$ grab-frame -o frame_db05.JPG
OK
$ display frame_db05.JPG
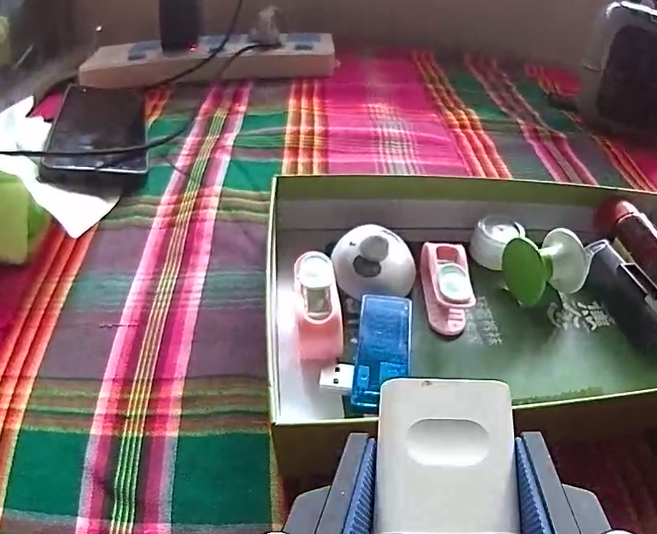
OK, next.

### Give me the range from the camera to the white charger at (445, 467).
0.102 metres

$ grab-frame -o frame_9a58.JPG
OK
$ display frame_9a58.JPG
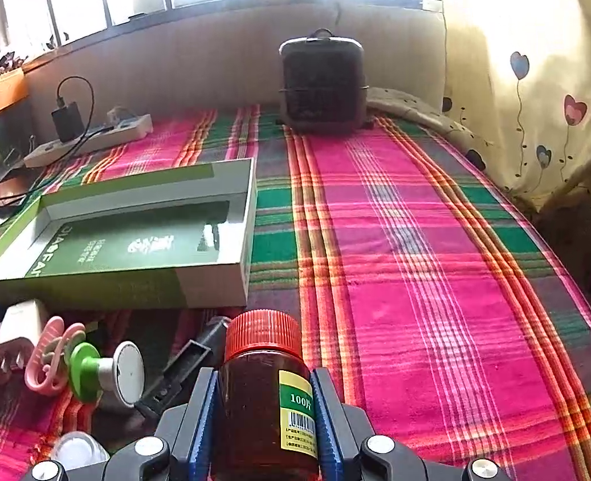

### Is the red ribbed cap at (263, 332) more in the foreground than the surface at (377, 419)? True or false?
true

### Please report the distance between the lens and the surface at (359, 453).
0.070 metres

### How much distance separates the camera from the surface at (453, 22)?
0.481 metres

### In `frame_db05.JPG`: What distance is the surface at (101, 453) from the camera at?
0.178 metres

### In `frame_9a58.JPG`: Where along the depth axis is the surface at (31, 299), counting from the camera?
0.203 metres

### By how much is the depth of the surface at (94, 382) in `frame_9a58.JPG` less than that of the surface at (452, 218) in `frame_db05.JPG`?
0.130 metres

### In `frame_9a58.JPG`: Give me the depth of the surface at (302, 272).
0.236 metres

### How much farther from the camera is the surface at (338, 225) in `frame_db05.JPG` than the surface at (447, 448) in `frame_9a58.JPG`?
0.145 metres

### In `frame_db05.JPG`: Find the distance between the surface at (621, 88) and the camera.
0.396 metres

